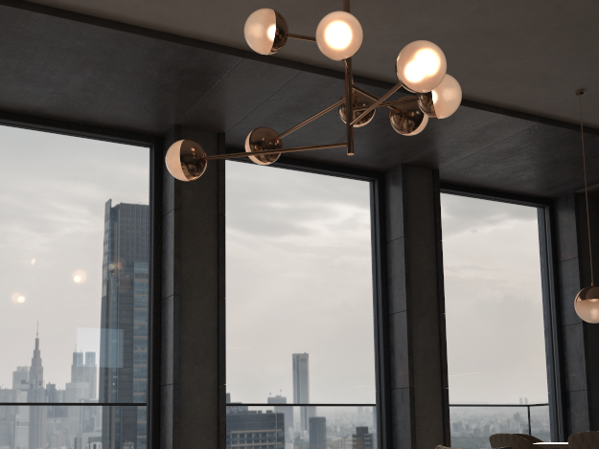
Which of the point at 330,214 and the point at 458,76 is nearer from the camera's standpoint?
the point at 458,76

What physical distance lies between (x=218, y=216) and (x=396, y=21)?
6.56 ft

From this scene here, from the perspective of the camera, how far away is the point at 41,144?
230 inches

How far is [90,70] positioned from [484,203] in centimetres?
387

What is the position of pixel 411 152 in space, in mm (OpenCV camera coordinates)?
(871, -552, 6643)

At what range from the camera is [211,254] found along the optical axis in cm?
594

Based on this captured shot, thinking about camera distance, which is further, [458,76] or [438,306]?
[438,306]

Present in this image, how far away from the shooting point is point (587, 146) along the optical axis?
21.5 feet

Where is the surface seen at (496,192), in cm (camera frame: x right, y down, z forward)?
(178, -28, 765)

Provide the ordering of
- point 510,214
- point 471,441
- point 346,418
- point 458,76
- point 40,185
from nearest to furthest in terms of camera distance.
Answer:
point 458,76 → point 40,185 → point 346,418 → point 471,441 → point 510,214

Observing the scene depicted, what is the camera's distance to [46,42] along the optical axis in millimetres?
4804

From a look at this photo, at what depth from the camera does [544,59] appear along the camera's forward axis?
17.0 ft

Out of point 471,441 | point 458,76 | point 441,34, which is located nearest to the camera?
point 441,34

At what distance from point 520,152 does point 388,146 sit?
1.07 meters

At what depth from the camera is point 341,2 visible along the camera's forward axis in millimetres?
4513

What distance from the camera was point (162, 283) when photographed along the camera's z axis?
5.92 m

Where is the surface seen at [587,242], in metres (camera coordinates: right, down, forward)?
(2.64, 0.17, 7.74)

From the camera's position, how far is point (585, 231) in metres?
7.76

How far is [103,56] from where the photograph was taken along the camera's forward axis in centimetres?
497

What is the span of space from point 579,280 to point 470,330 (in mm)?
1174

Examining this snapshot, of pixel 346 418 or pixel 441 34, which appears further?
pixel 346 418

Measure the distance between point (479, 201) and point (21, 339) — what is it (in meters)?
4.13

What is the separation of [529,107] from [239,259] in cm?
234
